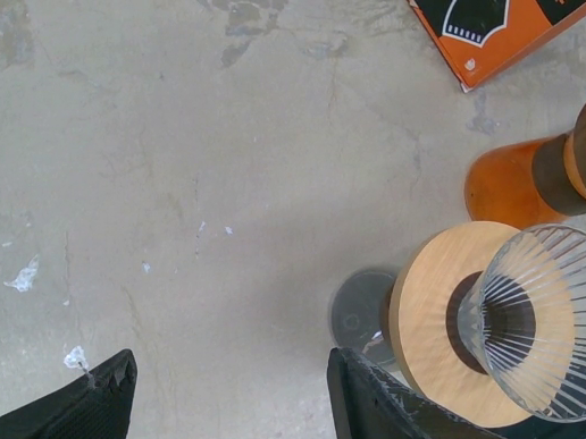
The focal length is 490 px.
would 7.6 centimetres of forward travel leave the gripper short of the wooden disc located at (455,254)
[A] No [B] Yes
[B] Yes
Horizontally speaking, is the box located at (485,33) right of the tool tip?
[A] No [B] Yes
[B] Yes
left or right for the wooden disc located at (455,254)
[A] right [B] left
[A] right
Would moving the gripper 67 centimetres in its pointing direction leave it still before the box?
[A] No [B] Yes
[A] No
